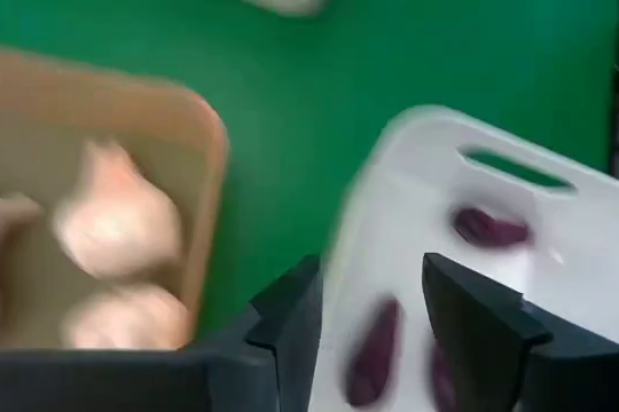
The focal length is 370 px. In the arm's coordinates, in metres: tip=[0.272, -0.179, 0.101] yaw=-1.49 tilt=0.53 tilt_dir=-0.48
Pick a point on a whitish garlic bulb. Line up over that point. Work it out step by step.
Whitish garlic bulb: at (117, 221)
Spot straight below the gripper: (300, 260)
Offset right in the picture ≈ -0.084 m
Offset up in the picture ≈ 0.018 m
Picture right, in the arm's axes = (cos(yaw), sin(yaw)) = (cos(-1.49), sin(-1.49)) = (0.081, -0.997)
Picture up, in the arm's axes = (-sin(yaw), cos(yaw)) = (0.997, 0.081)
Move = offset right × picture right + offset up × picture up = -0.084 × (0.081, -0.997) + 0.018 × (0.997, 0.081) = (0.011, 0.085) m
New position = tip + move = (0.272, -0.179) + (0.011, 0.085) = (0.283, -0.094) m
Length of the move = √(0.011² + 0.085²) = 0.086 m
Lined up before moving (within 0.02 m)? 0.086 ≥ 0.02, so no
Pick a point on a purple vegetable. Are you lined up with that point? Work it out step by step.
Purple vegetable: at (369, 367)
Spot straight below the gripper: (300, 260)
Offset right in the picture ≈ 0.037 m
Offset up in the picture ≈ -0.060 m
Picture right, in the arm's axes = (cos(yaw), sin(yaw)) = (cos(-1.49), sin(-1.49)) = (0.081, -0.997)
Picture up, in the arm's axes = (-sin(yaw), cos(yaw)) = (0.997, 0.081)
Move = offset right × picture right + offset up × picture up = 0.037 × (0.081, -0.997) + (-0.060) × (0.997, 0.081) = (-0.057, -0.042) m
New position = tip + move = (0.272, -0.179) + (-0.057, -0.042) = (0.215, -0.221) m
Length of the move = √((-0.057)² + (-0.042)²) = 0.071 m
Lined up (within 0.02 m)? 0.071 ≥ 0.02, so no
